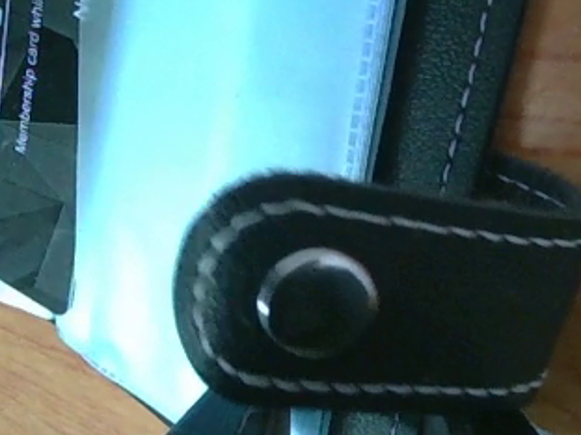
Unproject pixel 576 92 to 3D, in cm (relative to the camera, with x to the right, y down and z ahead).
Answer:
(3.1, -1.4, 7.6)

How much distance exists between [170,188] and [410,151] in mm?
36

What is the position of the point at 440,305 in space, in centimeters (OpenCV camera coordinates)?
(1.3, 0.8, 6.4)

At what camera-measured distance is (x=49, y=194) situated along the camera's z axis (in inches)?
4.69

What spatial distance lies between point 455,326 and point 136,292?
59 mm

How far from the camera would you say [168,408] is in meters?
0.113

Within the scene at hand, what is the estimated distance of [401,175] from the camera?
8.4 cm

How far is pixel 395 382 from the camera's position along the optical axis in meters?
0.066

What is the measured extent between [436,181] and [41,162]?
0.066 metres

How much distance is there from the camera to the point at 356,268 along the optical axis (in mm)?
60

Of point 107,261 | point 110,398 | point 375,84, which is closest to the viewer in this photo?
point 375,84

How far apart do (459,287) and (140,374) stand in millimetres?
66

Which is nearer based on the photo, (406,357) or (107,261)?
(406,357)

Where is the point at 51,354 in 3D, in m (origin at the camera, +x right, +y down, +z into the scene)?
(-0.049, 0.028, 0.161)

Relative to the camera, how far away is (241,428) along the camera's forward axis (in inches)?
2.86

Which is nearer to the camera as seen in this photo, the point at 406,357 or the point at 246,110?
the point at 406,357

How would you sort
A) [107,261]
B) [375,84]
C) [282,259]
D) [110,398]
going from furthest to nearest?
[110,398]
[107,261]
[375,84]
[282,259]

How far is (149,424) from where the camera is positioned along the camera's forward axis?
5.72 inches

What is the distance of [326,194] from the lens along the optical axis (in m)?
0.059

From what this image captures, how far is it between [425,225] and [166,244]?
5.2 cm

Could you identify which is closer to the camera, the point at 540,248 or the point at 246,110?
the point at 540,248

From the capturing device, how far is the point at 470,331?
66 mm
